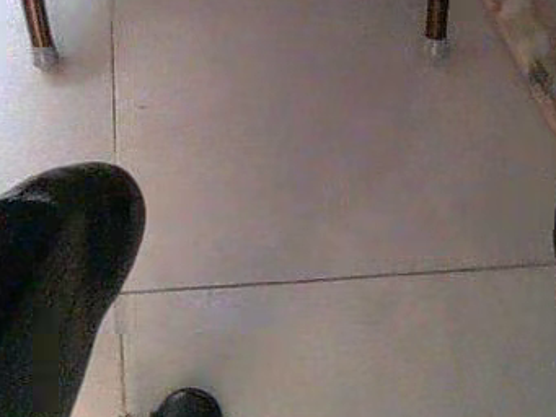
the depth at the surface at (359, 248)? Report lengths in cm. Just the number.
64.4
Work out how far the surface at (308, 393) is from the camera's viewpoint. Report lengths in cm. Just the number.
63.6
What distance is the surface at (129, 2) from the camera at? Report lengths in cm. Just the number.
65.6
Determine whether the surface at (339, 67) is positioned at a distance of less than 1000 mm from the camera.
yes
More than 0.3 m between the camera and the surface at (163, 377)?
yes
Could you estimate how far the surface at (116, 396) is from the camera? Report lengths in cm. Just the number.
64.0
